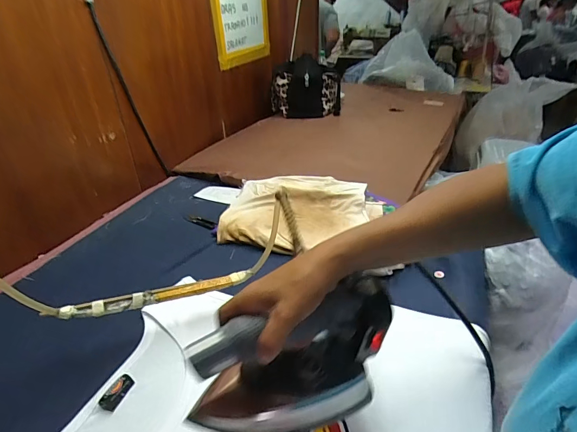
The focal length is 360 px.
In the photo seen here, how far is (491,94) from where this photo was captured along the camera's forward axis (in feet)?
7.604

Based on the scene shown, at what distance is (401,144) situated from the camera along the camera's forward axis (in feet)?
4.932

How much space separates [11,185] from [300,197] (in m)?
0.568

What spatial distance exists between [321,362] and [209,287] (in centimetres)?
23.3

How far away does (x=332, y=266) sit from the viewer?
310 millimetres

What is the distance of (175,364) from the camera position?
0.496 metres

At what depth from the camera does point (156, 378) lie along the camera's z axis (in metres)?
0.482

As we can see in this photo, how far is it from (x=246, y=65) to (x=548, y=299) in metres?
1.143

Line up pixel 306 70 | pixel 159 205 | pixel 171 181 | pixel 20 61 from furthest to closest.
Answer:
pixel 306 70
pixel 171 181
pixel 159 205
pixel 20 61

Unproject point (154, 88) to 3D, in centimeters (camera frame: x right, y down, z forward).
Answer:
(-37.3, -35.5, 99.6)

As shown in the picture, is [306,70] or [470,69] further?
[470,69]

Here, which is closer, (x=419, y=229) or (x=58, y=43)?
(x=419, y=229)

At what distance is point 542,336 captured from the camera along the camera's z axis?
85.5 cm

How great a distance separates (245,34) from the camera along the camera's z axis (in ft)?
4.330

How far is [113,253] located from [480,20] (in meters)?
2.610

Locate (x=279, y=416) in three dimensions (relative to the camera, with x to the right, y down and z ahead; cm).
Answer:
(-0.9, 19.8, 35.5)

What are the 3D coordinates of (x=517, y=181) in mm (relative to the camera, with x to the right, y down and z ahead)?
(195, -29, 306)

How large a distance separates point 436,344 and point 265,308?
1.077ft

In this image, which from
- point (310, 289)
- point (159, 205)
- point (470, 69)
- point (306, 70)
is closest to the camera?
point (310, 289)

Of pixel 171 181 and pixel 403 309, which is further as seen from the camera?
pixel 171 181

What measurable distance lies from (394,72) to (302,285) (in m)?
1.732

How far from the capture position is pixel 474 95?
2.321 m

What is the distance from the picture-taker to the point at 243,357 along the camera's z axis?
31.7 centimetres
